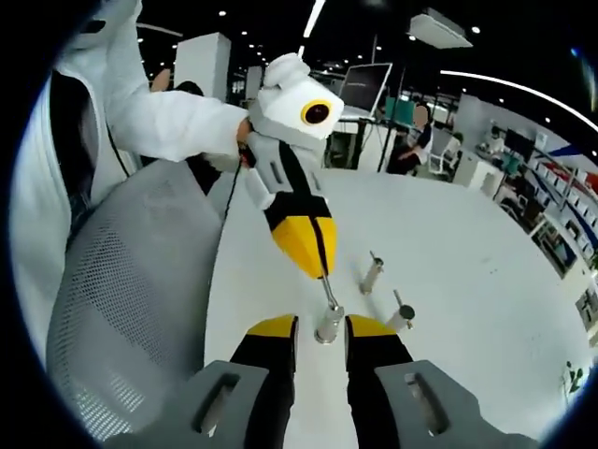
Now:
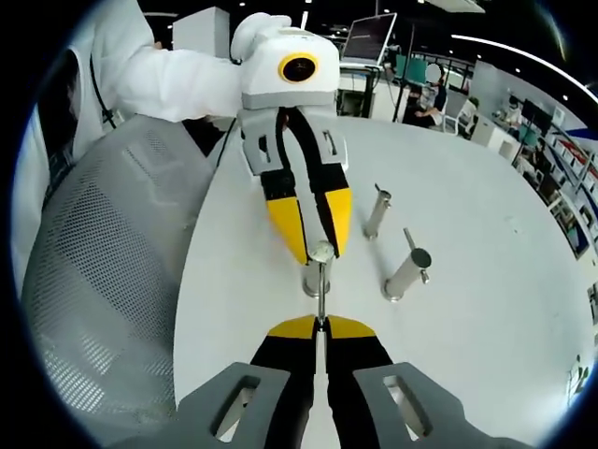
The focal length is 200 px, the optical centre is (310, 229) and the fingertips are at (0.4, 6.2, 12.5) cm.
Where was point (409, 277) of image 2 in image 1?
[398, 328]
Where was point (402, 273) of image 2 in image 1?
[392, 325]
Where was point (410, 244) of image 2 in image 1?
[398, 301]
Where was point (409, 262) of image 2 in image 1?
[397, 315]
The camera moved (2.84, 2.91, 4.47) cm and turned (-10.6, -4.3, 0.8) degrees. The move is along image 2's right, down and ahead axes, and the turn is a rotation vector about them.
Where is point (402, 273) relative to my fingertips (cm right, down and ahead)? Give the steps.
Match in image 1: (392, 325)
Lens distortion: too large to triangulate
Estimated depth ≈ 15.2 cm
Right of the camera ≈ 7.7 cm
Down from the camera ≈ 3.6 cm
From the fingertips = (right, down, depth) − fingertips = (7.7, 3.6, 15.2) − (0.4, 6.2, 12.5) = (7.3, -2.6, 2.7) cm
Between the fingers? no
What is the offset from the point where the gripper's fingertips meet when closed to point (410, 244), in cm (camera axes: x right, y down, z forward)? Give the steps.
Match in image 1: (398, 301)
Lens distortion: too large to triangulate
Estimated depth ≈ 15.2 cm
Right of the camera ≈ 8.4 cm
Down from the camera ≈ 1.2 cm
From the fingertips = (right, down, depth) − fingertips = (8.4, 1.2, 15.2) − (0.4, 6.2, 12.5) = (8.0, -5.0, 2.7) cm
Between the fingers? no
